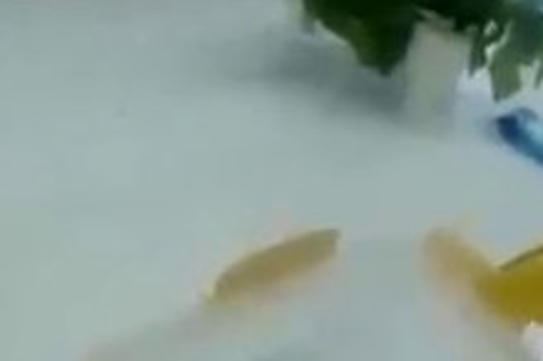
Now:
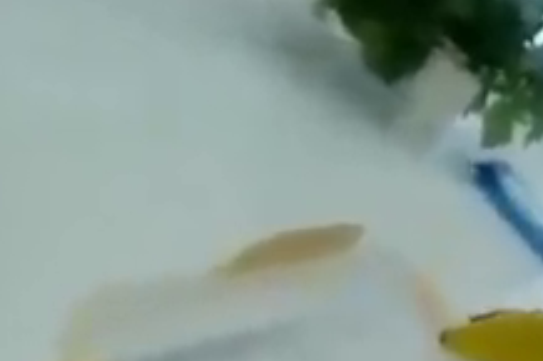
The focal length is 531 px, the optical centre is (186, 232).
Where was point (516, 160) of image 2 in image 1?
[535, 102]
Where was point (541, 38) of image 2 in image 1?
out of view
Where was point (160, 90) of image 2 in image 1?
[163, 147]
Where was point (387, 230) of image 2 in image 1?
[408, 212]
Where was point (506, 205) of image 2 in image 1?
[537, 149]
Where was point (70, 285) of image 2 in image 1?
[106, 344]
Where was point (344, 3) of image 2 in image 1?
[323, 10]
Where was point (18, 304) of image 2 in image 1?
out of view
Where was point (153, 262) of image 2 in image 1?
[180, 306]
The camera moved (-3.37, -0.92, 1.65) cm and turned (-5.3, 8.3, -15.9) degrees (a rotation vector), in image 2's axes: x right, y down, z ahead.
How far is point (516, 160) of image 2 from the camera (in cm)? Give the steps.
Match in image 1: (535, 102)
Lens distortion: too large to triangulate
Depth ≈ 87.1 cm
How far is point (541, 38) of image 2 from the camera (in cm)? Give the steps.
Match in image 1: out of view, so can't triangulate
Depth ≈ 50.4 cm
